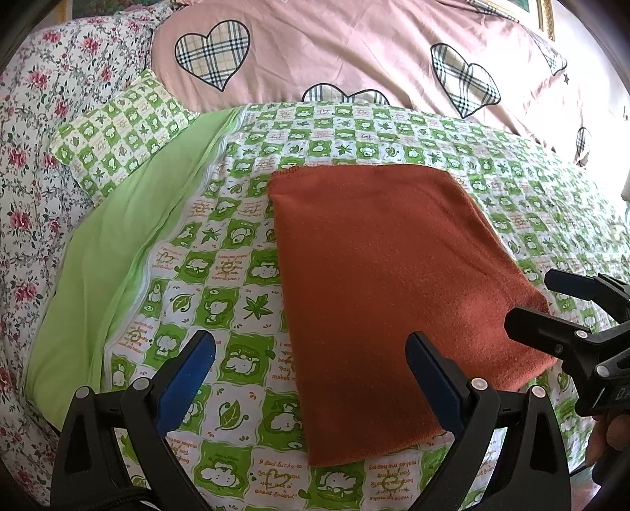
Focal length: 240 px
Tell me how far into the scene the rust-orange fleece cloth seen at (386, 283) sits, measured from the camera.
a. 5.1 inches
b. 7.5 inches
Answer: b
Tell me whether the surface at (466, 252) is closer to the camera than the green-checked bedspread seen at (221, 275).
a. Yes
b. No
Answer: a
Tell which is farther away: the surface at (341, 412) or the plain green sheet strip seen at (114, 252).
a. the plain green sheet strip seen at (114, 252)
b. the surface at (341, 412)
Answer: a
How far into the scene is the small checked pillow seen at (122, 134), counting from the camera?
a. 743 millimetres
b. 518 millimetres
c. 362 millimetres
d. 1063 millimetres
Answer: c
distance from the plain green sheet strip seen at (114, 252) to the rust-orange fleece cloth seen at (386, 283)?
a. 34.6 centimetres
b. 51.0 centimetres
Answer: a
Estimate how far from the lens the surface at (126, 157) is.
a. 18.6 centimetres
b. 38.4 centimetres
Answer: b
